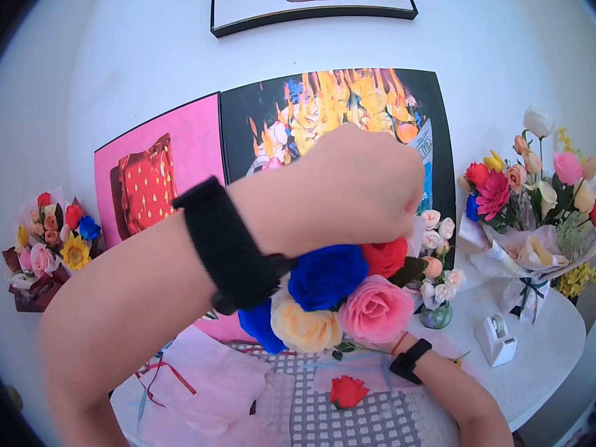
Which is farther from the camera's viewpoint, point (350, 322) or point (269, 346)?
point (269, 346)

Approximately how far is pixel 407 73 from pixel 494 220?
34.9 centimetres

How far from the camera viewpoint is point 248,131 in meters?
0.41

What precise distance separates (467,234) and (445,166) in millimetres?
148

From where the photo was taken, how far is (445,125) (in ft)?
1.22

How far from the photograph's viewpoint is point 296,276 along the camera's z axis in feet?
0.54

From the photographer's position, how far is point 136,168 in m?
0.43

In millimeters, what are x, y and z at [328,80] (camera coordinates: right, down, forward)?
(54, -272, 373)

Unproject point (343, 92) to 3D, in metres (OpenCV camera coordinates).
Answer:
(0.083, -0.248, 0.376)

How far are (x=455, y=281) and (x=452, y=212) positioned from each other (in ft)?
0.49

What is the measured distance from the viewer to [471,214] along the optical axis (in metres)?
0.36

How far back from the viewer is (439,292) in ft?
1.20

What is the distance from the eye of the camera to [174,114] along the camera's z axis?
409 mm

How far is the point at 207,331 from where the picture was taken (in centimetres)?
48.3

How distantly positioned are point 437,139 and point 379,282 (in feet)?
1.24

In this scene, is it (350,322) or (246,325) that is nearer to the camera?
(350,322)

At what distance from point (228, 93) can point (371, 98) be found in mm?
284

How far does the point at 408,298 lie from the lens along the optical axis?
15.2cm

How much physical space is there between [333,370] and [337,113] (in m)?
0.48

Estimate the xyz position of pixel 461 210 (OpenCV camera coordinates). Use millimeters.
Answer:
(356, -28, 408)
